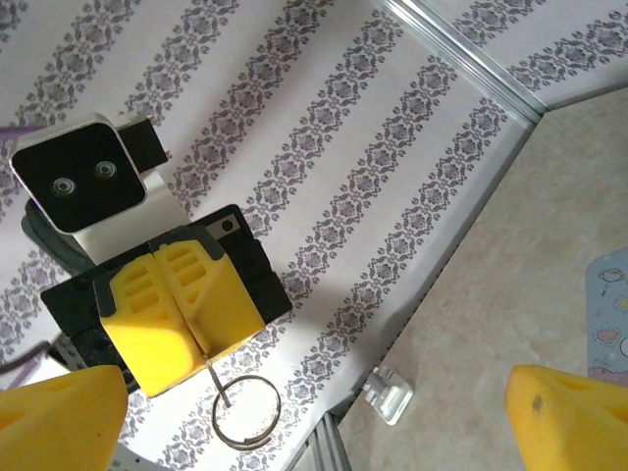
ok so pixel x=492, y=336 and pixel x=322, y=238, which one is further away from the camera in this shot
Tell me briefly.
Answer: Pixel x=322, y=238 lies farther out.
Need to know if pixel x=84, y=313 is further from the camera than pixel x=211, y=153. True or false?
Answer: false
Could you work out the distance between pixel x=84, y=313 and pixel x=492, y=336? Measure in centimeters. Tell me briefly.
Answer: My estimate is 48.3 centimeters.
